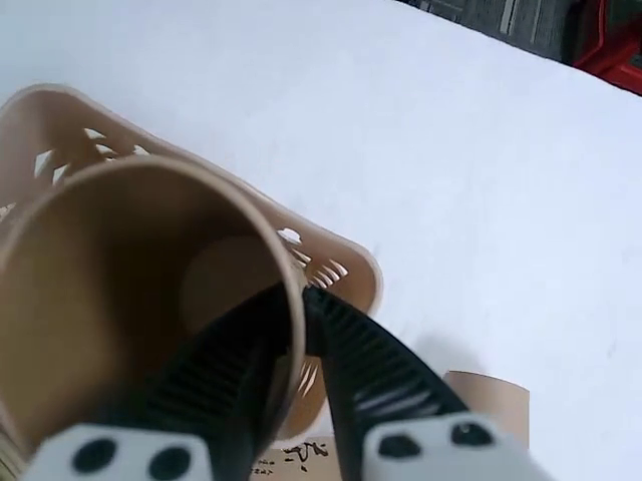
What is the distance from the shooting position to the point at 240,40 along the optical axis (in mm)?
368

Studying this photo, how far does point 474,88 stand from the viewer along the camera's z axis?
38.7 cm

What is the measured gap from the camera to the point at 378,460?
74 mm

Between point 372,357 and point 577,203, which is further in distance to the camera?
point 577,203

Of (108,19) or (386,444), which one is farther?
(108,19)

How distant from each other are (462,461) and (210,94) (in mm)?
335

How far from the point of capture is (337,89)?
36.8cm

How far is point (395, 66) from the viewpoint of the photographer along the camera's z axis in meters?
0.382

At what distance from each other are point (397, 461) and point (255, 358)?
1.65 inches

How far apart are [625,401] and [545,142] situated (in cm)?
21.0

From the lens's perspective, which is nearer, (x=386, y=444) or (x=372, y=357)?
(x=386, y=444)

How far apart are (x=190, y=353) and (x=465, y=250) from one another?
11.01 inches

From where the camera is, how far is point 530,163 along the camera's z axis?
0.375 meters

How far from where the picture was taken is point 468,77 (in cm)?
38.9

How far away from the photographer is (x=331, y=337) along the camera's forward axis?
0.111m

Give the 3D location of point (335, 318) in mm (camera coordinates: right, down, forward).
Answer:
(1, 20, 119)

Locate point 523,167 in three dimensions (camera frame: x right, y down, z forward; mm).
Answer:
(158, -60, 373)
